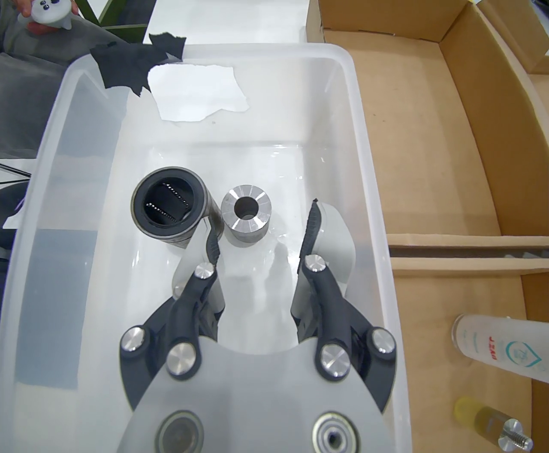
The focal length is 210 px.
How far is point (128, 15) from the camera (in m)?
0.529
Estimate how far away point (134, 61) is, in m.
0.137
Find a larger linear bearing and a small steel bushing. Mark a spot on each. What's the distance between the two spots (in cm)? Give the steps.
Larger linear bearing: at (169, 206), depth ≈ 16.7 cm
Small steel bushing: at (247, 212), depth ≈ 16.7 cm
Offset across the image ≈ 6.5 cm
Depth offset = 16.7 - 16.7 = 0.0 cm
Total distance = √(offset across the image² + depth offset²) = √(6.5² + 0.0²) = 6.5 cm
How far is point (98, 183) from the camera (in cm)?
18.0
